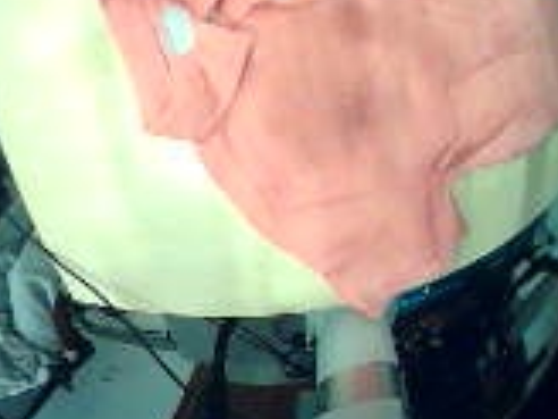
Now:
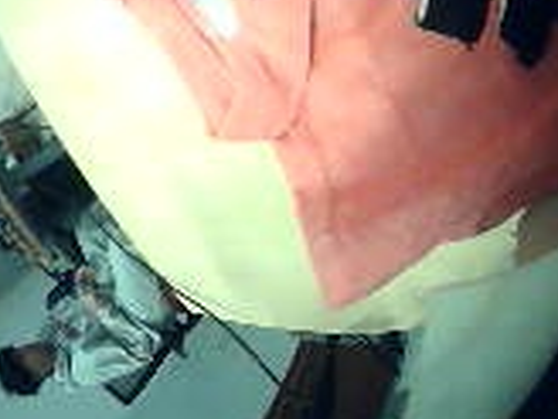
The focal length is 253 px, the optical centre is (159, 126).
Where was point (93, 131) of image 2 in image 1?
[21, 67]
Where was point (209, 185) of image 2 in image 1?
[122, 121]
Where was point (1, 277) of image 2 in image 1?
out of view
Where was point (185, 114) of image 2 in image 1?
[117, 45]
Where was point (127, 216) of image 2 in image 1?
[29, 171]
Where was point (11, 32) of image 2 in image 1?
out of view
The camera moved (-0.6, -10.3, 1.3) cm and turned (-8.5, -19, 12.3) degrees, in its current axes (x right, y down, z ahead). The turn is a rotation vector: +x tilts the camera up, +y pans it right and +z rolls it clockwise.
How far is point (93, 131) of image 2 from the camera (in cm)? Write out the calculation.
Same point in image 1: (21, 67)
Lens distortion: too large to triangulate
Depth ≈ 32.8 cm
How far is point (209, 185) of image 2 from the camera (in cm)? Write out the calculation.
Same point in image 1: (122, 121)
Lens distortion: small
Without the rotation = (122, 121) rotated by (8.5, 19, -12.3) degrees = (202, 82)
Parallax in y = 82 - 185 = -103 px
Pixels from centre = 82 - 126 = -44 px
Depth = (focal length × move down - pixels from centre × move ahead) / parallax = (253 × (-10.3) - (-44) × 1.3) / (-103) = (-2605.9 - (-57.2)) / (-103) = -2548.7 / (-103) = 24.7 cm
